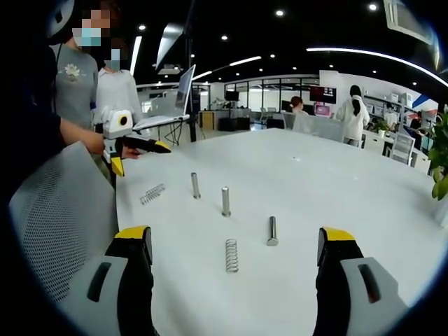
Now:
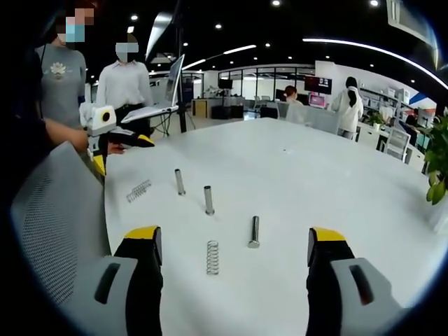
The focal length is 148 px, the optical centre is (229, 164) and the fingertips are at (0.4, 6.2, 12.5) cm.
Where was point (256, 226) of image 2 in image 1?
[274, 225]
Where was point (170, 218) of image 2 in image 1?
[185, 220]
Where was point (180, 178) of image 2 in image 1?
[196, 182]
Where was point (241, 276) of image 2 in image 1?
[261, 273]
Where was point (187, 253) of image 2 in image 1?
[204, 251]
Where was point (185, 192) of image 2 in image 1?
[200, 195]
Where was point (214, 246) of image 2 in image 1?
[233, 245]
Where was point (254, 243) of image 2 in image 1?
[273, 240]
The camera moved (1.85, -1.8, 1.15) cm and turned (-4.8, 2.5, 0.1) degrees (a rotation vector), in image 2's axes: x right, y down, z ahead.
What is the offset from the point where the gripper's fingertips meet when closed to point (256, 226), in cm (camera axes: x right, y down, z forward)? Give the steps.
In image 1: (274, 225)
Lens distortion: too large to triangulate
Depth by eye ~ 22.1 cm
Right of the camera ~ 4.3 cm
Down from the camera ~ 10.0 cm
From the fingertips = (right, down, depth) - fingertips = (4.3, 10.0, 22.1) - (0.4, 6.2, 12.5) = (3.9, 3.8, 9.6) cm
Is that point where the fingertips would close? no
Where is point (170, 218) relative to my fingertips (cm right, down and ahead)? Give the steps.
In image 1: (185, 220)
Lens distortion: too large to triangulate
Depth by eye ~ 23.9 cm
Right of the camera ~ -10.7 cm
Down from the camera ~ 9.7 cm
From the fingertips = (right, down, depth) - fingertips = (-10.7, 9.7, 23.9) - (0.4, 6.2, 12.5) = (-11.1, 3.5, 11.4) cm
Is that point where the fingertips would close? no
